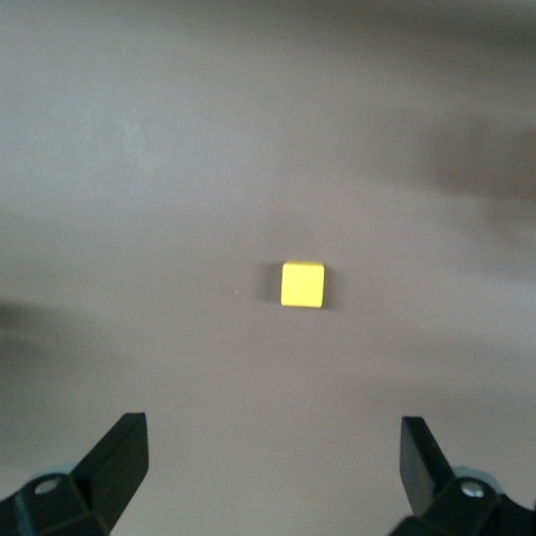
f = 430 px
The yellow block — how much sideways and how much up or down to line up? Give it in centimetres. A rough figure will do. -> 1 cm right and 1 cm up
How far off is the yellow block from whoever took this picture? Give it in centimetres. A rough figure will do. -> ~52 cm
